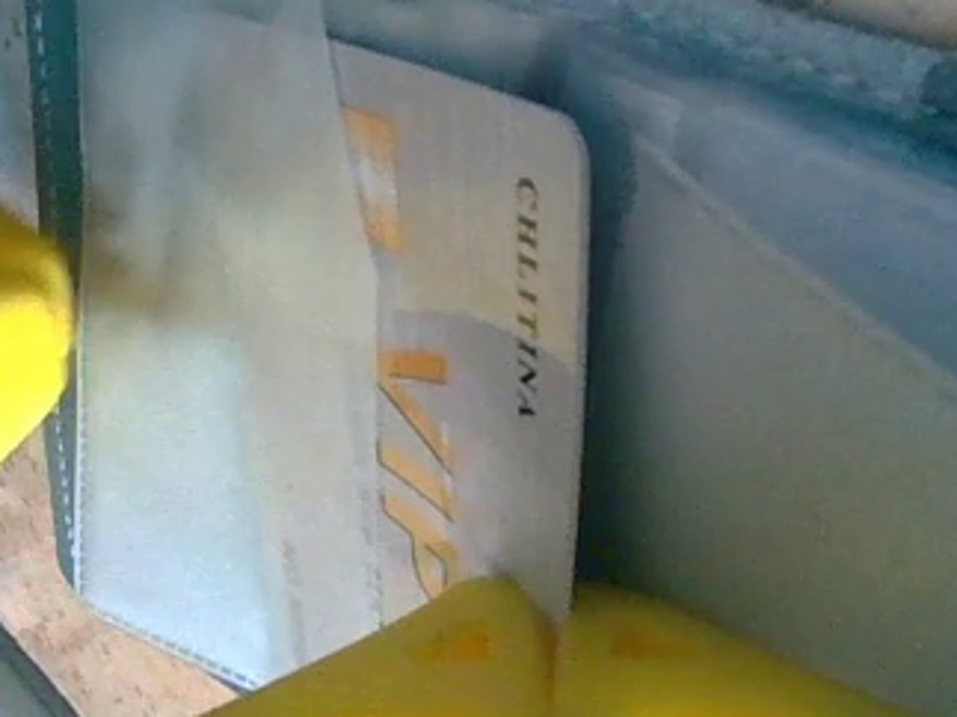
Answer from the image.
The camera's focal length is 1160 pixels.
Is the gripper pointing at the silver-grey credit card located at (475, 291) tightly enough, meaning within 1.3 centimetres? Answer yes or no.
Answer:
No
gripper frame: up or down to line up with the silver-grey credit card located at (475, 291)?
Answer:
up
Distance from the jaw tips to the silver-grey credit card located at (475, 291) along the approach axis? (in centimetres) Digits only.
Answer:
1.0
